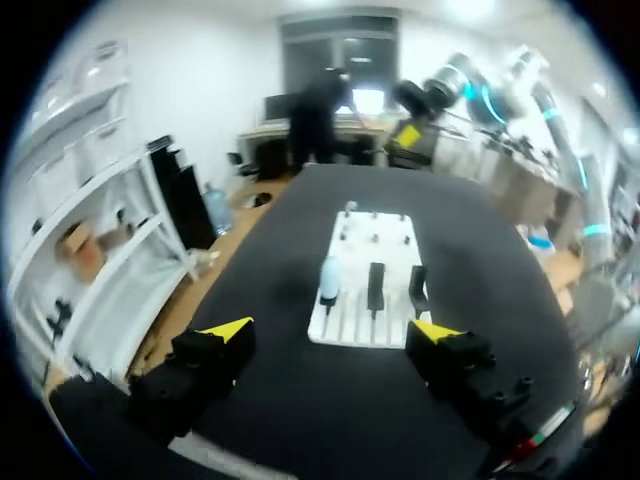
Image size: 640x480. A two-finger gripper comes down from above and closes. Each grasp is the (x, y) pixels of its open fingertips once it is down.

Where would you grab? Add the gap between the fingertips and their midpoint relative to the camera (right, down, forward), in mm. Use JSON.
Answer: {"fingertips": [[359, 295], [390, 298]], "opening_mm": 41, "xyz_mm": [61, 71, 272]}

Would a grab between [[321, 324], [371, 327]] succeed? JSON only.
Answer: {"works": false, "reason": "misses"}

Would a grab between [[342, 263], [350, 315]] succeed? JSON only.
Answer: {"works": false, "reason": "slips"}

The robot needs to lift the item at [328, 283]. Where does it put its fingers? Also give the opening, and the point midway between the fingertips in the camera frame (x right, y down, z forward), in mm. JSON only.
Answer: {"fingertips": [[313, 287], [347, 288]], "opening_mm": 45, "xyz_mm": [1, 57, 272]}

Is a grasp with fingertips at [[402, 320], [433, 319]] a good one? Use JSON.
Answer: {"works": true}

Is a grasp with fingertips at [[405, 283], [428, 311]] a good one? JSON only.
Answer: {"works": false, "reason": "finger_hits_object"}

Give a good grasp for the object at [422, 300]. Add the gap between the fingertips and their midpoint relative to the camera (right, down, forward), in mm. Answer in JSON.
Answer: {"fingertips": [[401, 298], [430, 299]], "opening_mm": 42, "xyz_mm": [118, 74, 262]}

